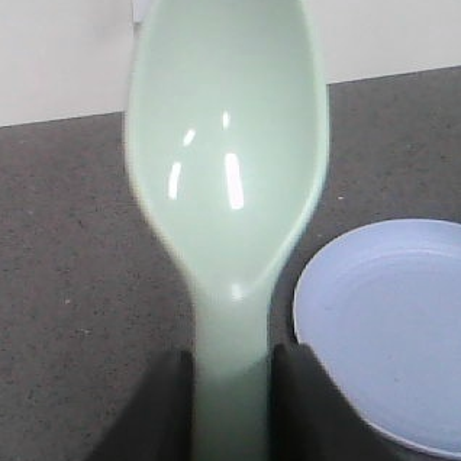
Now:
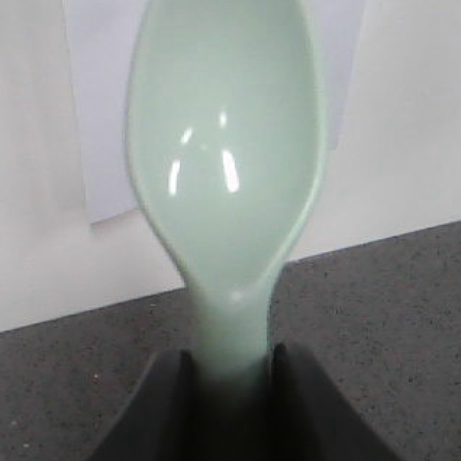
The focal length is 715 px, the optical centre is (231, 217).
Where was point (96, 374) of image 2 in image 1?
hidden
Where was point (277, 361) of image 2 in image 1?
on the gripper
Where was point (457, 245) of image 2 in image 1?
[408, 87]
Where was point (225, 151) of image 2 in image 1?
moved
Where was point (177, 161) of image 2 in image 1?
moved
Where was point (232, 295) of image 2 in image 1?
moved
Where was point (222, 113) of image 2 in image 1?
moved
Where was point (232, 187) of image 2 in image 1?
moved
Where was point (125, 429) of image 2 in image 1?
on the gripper
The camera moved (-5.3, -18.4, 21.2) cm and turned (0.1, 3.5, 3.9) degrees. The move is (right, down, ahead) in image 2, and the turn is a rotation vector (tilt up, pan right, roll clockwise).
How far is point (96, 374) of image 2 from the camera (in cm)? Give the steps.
In image 1: hidden, so can't triangulate
Depth: about 51.9 cm
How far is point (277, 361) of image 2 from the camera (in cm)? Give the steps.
In image 1: it moves with the camera, so can't triangulate
Depth: about 11.0 cm
